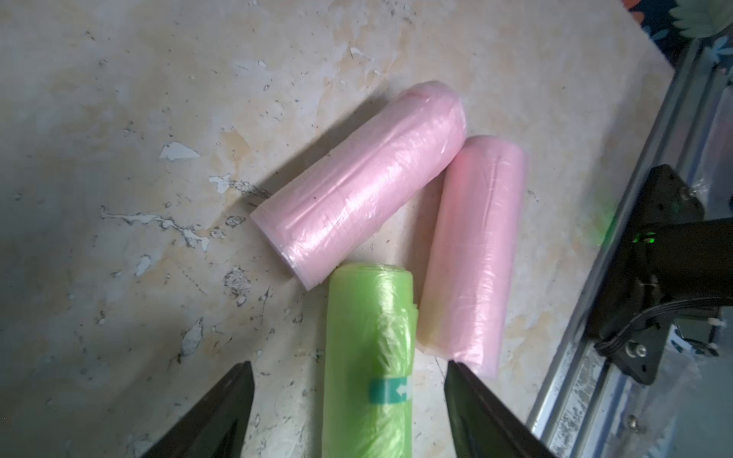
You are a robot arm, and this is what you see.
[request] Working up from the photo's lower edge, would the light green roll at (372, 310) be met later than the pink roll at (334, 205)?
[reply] No.
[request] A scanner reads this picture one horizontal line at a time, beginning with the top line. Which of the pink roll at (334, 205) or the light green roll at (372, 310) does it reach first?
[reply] The pink roll.
